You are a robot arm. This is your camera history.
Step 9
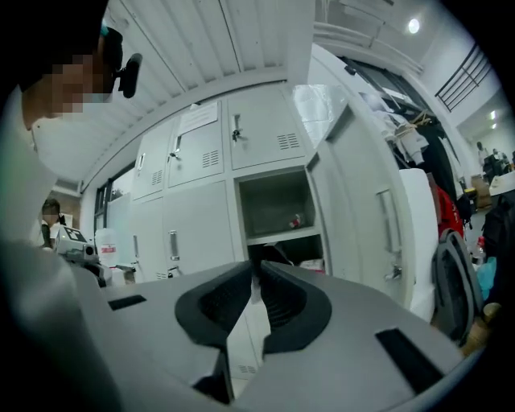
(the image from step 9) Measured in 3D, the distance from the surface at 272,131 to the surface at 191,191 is thirty-eight centimetres.
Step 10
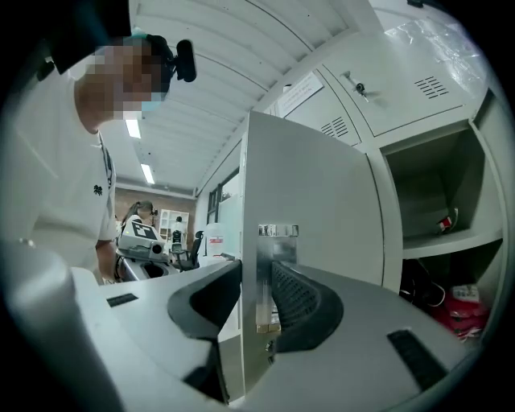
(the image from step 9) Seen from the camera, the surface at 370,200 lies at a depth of sixteen centimetres.
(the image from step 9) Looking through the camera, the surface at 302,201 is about sixty-five centimetres away.
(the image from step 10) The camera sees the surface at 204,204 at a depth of four hundred ten centimetres.
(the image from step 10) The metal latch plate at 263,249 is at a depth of eleven centimetres.
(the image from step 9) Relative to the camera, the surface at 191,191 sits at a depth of forty-two centimetres.
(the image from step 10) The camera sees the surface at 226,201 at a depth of two hundred ninety-eight centimetres.
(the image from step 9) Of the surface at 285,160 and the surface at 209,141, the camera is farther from the surface at 209,141.
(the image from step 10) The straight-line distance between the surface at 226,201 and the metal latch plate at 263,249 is two hundred ninety-seven centimetres.
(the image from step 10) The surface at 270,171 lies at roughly twelve centimetres from the camera.
